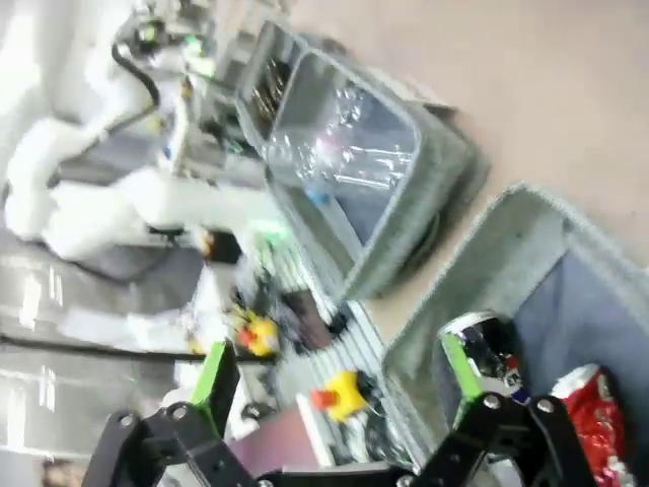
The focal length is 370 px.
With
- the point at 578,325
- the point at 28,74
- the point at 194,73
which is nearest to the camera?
the point at 578,325

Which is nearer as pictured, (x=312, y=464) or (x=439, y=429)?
(x=439, y=429)

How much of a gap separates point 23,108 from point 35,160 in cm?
370.7

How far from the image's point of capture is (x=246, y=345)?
940 mm

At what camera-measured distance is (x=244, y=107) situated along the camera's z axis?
787 millimetres

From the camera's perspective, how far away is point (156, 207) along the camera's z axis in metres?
0.73

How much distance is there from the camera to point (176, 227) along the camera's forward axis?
0.80 m

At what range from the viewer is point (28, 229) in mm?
699

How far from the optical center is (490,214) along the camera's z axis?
0.24m

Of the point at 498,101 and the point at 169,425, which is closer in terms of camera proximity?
the point at 169,425

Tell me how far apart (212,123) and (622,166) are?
253.5cm

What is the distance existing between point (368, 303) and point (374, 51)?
15.09 inches

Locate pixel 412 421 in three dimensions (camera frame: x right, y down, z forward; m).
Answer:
(0.076, 0.149, 0.295)

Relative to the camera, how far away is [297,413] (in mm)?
763

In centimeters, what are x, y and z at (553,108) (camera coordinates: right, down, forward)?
(21.3, -13.4, 28.1)

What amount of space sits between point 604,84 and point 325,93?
389 millimetres

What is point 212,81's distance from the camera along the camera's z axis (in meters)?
2.14
